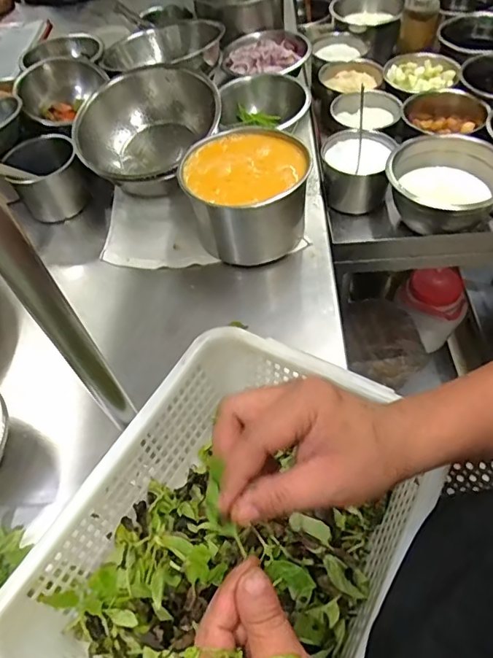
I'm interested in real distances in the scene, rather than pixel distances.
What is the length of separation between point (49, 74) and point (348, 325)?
0.740m

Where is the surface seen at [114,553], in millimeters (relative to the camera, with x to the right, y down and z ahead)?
(-123, 209, 454)

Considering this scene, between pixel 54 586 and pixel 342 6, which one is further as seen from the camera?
pixel 342 6

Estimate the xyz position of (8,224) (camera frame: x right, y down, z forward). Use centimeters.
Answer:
(-13.2, -5.8, 27.0)

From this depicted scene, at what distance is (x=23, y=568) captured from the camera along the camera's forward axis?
0.393 metres

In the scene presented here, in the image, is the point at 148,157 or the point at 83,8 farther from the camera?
the point at 83,8

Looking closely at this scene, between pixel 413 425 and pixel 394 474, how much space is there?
33 millimetres

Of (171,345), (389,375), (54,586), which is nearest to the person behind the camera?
(54,586)

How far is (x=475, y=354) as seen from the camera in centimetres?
132.3

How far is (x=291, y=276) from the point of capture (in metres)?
0.723

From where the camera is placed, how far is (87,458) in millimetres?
546

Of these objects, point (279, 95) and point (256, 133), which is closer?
point (256, 133)

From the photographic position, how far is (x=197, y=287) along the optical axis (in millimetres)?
691

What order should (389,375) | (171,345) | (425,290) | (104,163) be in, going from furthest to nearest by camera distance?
(425,290), (389,375), (104,163), (171,345)

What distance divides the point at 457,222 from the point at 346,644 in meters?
0.557

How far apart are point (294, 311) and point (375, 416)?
0.359m

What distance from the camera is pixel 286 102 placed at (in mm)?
829

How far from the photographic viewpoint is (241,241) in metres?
0.671

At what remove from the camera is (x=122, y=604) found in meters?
0.425

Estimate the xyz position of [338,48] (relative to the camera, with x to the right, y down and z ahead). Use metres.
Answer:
(0.190, -0.583, 1.011)

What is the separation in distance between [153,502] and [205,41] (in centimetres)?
82.5

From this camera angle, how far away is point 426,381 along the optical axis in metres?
1.305

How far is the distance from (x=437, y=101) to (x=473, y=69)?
0.111 metres
